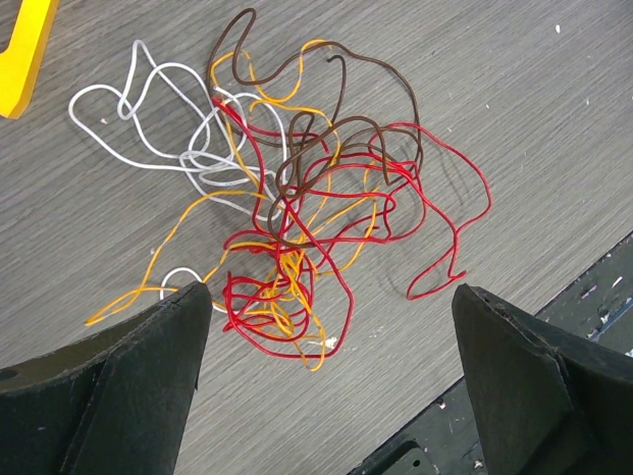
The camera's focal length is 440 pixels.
measured depth of the spot at pixel (316, 429) = 311 millimeters.
farther from camera (the spot at pixel (4, 183) vs the spot at pixel (620, 311)) = The spot at pixel (620, 311).
the spot at pixel (187, 386) camera depth = 126 millimeters.
the spot at pixel (621, 317) distance from lens = 382 millimeters.
range the spot at pixel (4, 183) to the spot at pixel (316, 429) = 239 millimeters.
true distance the spot at pixel (620, 311) to the spot at pixel (187, 386) = 407 millimeters.
